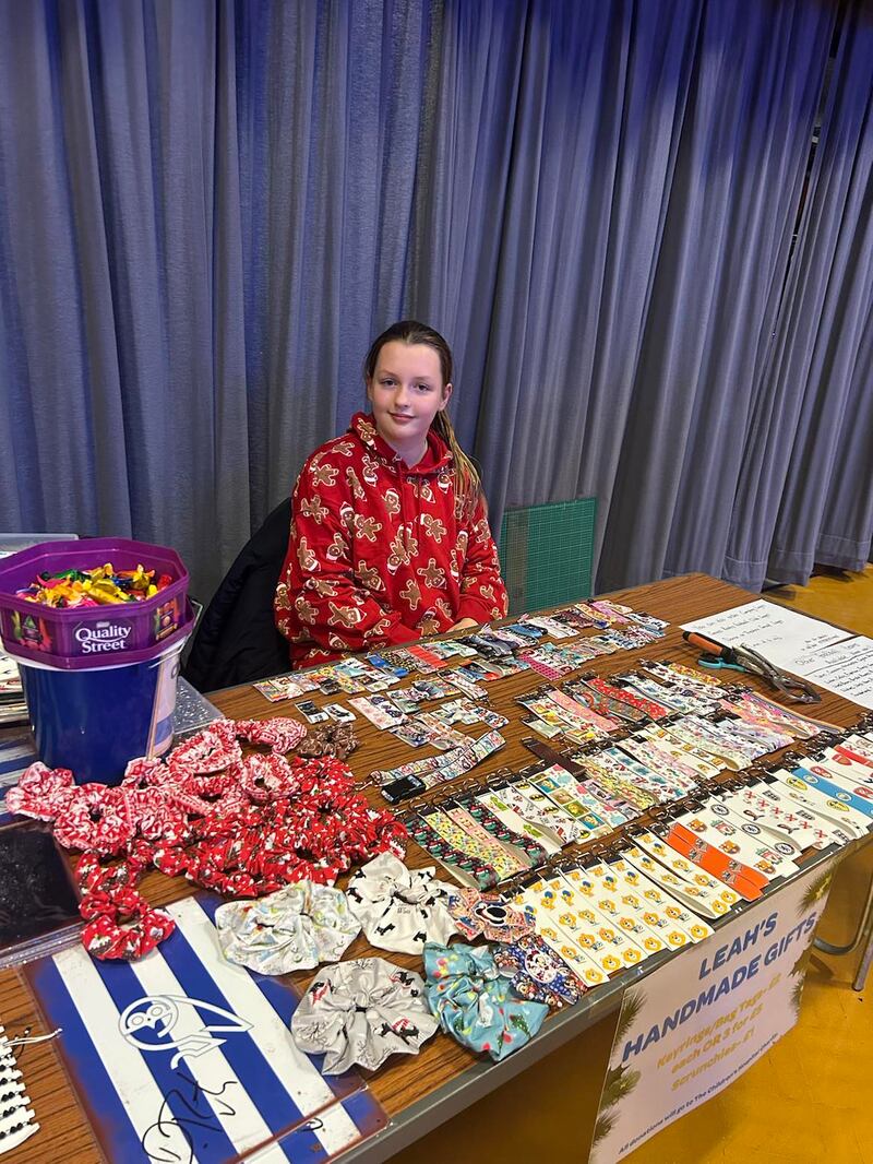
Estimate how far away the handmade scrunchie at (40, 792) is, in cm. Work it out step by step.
Edges: (61, 769), (24, 818)
Real span ≈ 7.2 cm
Span in pixels = √((61 − 24)² + (818 − 769)²) = 61 px
Focal length ≈ 780 px
Distance = focal length × real span ÷ span in pixels = 780 × 7.2 ÷ 61 = 92.1 cm
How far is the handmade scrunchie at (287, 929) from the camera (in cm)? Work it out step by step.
Edges: (220, 951), (352, 912)
Real span ≈ 14.0 cm
Span in pixels = √((352 − 220)² + (951 − 912)²) = 138 px
Distance = focal length × real span ÷ span in pixels = 780 × 14.0 ÷ 138 = 79.1 cm
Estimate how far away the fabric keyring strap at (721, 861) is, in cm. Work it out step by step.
Edges: (668, 828), (763, 894)
Real span ≈ 14.3 cm
Span in pixels = √((763 − 668)² + (894 − 828)²) = 116 px
Distance = focal length × real span ÷ span in pixels = 780 × 14.3 ÷ 116 = 96.2 cm
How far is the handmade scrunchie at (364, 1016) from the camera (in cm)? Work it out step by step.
Edges: (290, 1025), (438, 1025)
Real span ≈ 13.4 cm
Span in pixels = 438 − 290 = 148 px
Distance = focal length × real span ÷ span in pixels = 780 × 13.4 ÷ 148 = 70.6 cm
